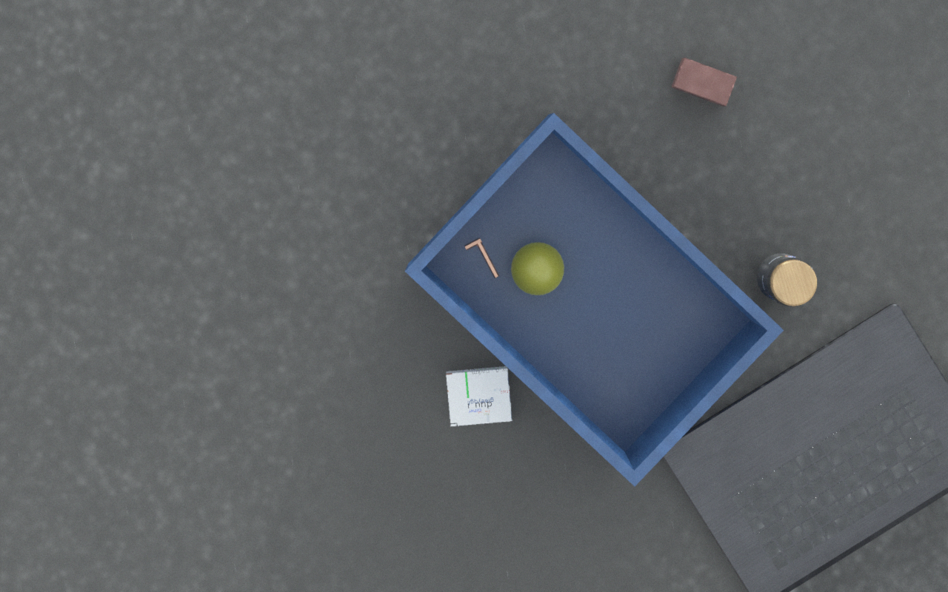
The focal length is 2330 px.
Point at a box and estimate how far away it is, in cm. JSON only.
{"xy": [478, 396], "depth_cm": 294.5}
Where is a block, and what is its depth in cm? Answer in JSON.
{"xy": [703, 81], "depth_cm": 291.3}
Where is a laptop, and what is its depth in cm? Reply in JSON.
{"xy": [831, 469], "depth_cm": 296.9}
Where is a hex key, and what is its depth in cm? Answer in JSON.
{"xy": [484, 255], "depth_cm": 295.1}
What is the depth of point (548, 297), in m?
2.962
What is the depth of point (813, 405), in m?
2.964
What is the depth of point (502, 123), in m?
2.950
